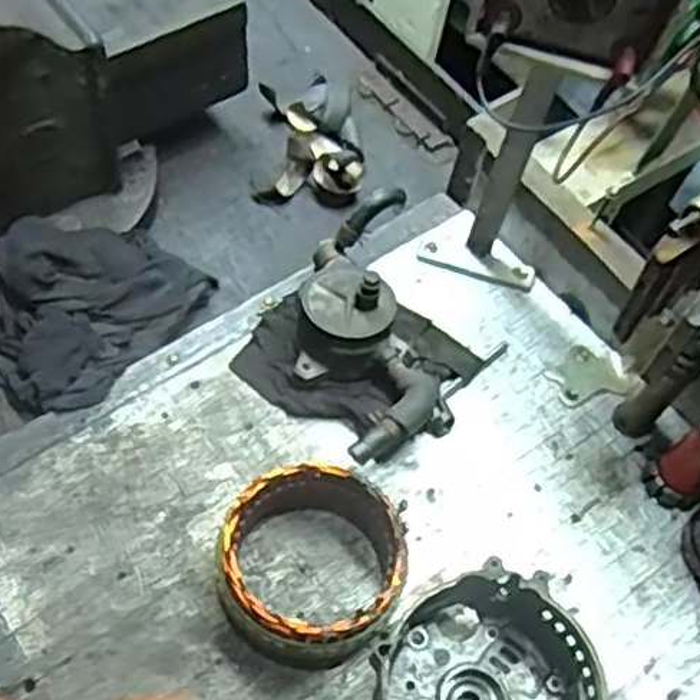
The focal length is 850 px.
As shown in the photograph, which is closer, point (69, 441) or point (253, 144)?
point (69, 441)

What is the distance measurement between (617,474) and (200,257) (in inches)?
16.89

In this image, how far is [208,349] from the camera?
29.03 inches

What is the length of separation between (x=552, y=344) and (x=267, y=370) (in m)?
0.257

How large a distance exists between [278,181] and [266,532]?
0.393 m

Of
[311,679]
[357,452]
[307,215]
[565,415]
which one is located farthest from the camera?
[307,215]

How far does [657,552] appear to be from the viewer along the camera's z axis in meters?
0.673

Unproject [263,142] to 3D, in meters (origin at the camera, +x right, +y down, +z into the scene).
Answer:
(-0.096, -0.211, 0.938)

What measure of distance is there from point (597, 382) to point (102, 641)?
1.535 feet

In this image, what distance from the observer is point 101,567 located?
2.003 feet

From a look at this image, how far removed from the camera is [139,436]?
2.229ft

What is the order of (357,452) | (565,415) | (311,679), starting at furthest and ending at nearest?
(565,415) > (357,452) > (311,679)

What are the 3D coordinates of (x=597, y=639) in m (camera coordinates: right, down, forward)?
(0.185, 0.220, 0.630)

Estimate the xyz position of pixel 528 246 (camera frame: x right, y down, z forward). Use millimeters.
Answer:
(159, -87, 814)

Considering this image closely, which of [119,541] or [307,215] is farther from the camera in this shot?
[307,215]

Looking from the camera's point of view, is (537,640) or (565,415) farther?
(565,415)

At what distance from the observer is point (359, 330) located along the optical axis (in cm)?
68.8

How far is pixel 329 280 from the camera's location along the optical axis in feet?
2.351

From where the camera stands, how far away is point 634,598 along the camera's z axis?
649mm

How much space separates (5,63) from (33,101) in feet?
0.164

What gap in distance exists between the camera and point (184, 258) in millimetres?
824

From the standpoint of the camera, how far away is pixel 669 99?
3.436ft

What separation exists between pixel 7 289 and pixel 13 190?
83 mm
